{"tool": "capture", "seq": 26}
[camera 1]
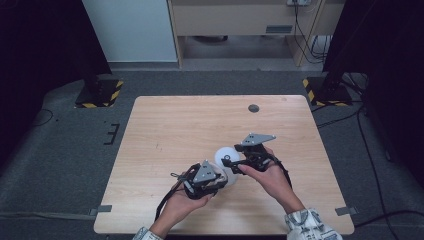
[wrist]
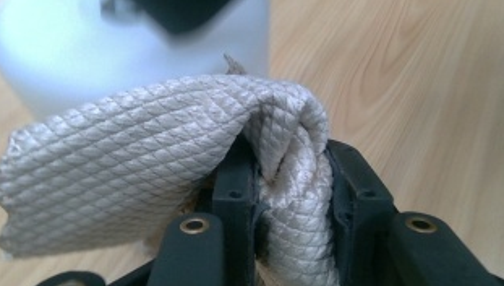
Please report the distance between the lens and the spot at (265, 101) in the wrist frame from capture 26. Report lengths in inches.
3.1
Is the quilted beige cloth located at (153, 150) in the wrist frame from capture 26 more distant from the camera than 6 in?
no
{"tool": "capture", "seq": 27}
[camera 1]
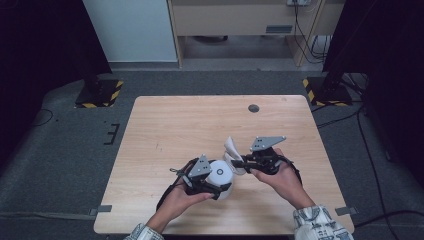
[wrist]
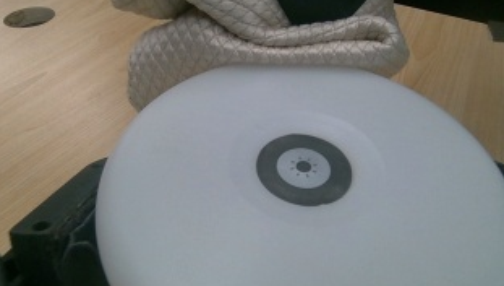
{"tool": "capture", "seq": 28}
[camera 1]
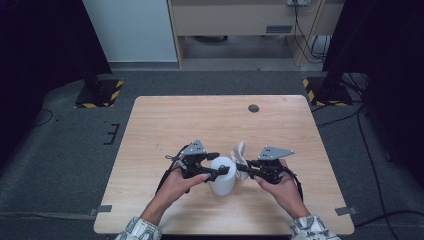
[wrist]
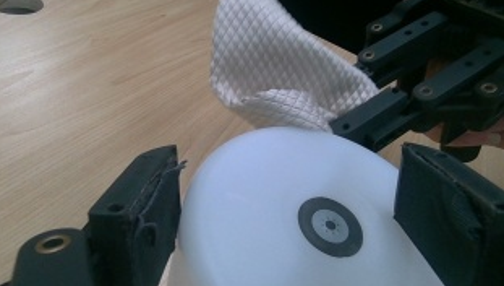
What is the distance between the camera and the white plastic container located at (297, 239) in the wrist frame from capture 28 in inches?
3.2
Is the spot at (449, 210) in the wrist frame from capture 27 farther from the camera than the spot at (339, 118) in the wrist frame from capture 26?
no
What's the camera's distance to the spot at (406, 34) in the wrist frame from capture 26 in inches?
11.4
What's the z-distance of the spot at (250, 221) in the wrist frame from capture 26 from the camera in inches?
2.9
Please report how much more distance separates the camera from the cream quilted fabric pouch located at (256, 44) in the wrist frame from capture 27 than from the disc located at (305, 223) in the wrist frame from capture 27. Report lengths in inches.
1.3
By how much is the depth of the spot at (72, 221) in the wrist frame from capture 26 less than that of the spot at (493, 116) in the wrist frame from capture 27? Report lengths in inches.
7.7
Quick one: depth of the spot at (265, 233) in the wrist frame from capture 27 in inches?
2.2
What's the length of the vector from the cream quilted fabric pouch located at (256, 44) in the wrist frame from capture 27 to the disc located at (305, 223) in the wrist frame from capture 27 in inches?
2.0
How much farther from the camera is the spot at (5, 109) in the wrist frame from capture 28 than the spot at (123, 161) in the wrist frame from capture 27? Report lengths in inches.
7.4
